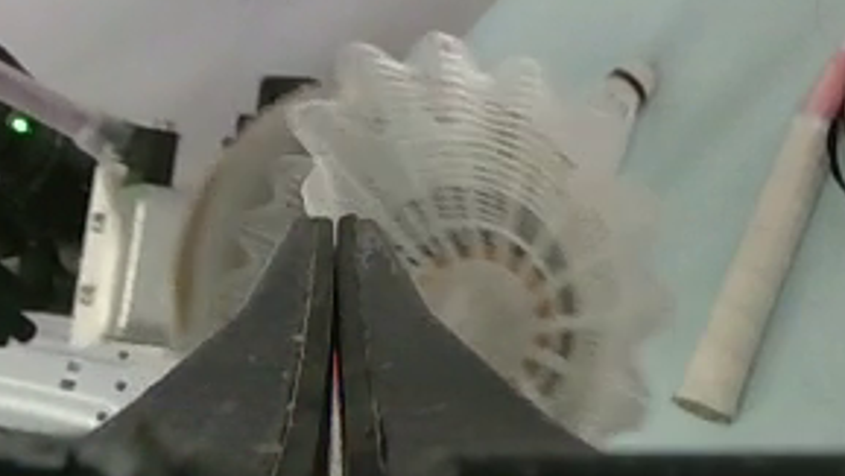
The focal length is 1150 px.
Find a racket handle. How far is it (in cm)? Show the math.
Location: (779, 223)
Endpoints: (701, 416), (815, 119)
Size in the image = sqrt((815 - 701)^2 + (416 - 119)^2) = 318 px
Actual size ≈ 16.4 cm
Distance = focal length * actual size / size in the image = 1150 * 16.4 / 318 = 59.3 cm
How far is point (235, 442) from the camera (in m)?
0.08
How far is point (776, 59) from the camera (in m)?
0.65
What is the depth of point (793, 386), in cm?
53.7
